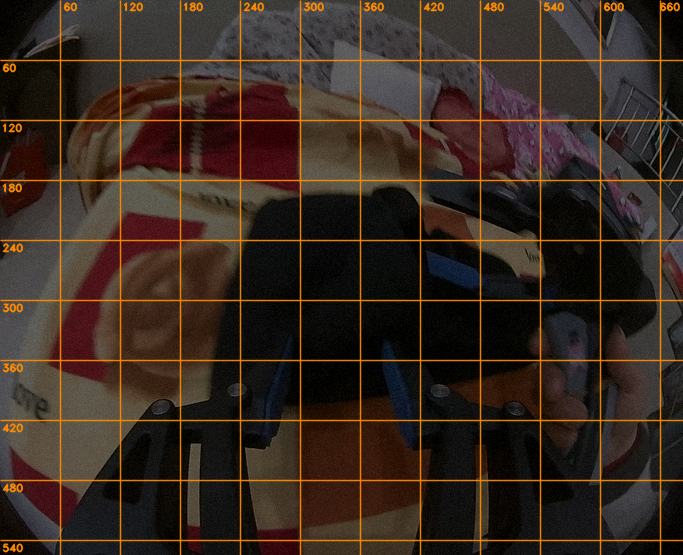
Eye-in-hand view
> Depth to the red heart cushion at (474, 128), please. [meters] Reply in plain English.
The distance between the lens and the red heart cushion at (474, 128) is 0.776 metres.
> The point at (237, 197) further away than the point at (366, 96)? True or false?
False
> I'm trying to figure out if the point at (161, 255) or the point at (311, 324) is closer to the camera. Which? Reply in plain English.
When the point at (161, 255) and the point at (311, 324) are compared by distance to the camera, the closer is the point at (311, 324).
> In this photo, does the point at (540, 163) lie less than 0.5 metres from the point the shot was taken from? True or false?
False
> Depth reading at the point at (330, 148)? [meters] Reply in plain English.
Looking through the camera, the point at (330, 148) is about 0.303 metres away.
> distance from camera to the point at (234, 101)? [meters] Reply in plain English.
The point at (234, 101) sits 0.259 metres from the camera.
